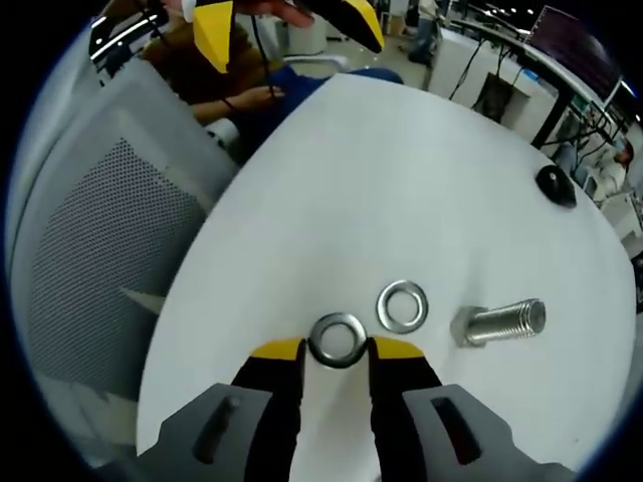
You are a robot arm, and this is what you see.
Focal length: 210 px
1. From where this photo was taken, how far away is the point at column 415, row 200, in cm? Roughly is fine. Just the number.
16
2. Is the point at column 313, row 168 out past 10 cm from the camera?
yes
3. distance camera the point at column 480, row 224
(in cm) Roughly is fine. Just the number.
15
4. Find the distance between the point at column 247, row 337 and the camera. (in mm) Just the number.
125
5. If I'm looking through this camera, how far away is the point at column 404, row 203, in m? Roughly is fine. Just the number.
0.16
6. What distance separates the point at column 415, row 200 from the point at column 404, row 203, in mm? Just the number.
11
